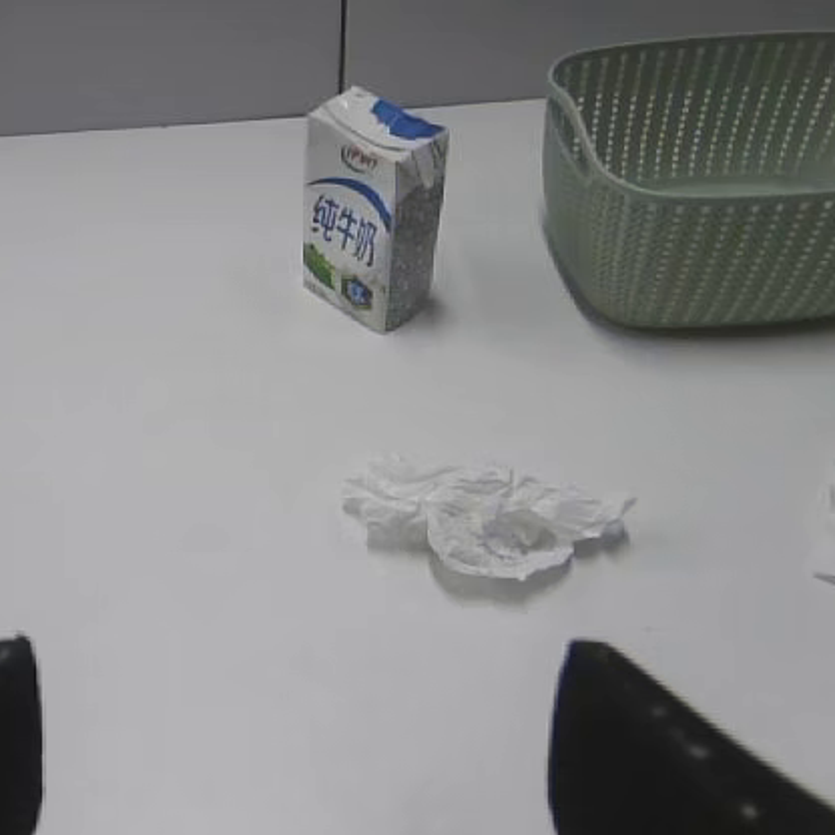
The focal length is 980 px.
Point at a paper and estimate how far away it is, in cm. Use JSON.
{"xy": [496, 522], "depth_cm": 42.4}
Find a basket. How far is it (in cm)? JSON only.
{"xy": [727, 175], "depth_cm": 61.2}
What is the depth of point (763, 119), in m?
0.586
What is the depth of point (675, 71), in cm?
56.5
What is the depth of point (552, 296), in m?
0.552
